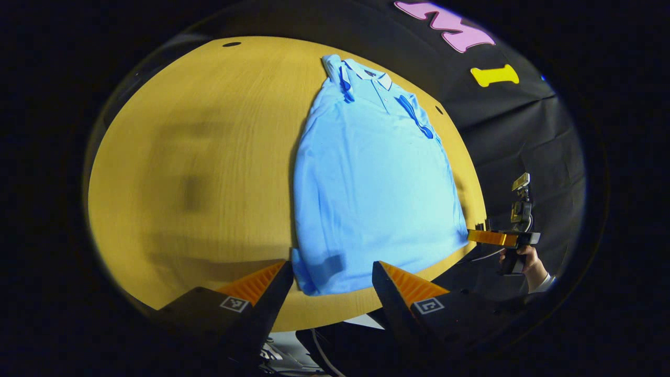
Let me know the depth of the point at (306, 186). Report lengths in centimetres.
The point at (306, 186) appears at a camera distance of 16.1 centimetres.
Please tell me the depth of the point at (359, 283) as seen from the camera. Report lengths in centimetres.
The camera is separated from the point at (359, 283) by 15.9 centimetres.
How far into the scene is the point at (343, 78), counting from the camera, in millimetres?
The estimated depth of the point at (343, 78) from the camera is 259 millimetres.
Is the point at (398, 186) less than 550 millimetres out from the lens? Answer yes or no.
Yes.
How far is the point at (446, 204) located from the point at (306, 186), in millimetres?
The distance separating the point at (446, 204) and the point at (306, 186) is roughly 300 millimetres.
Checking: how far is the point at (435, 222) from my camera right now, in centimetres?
Relative to the camera, the point at (435, 222) sits at a depth of 26.4 centimetres.
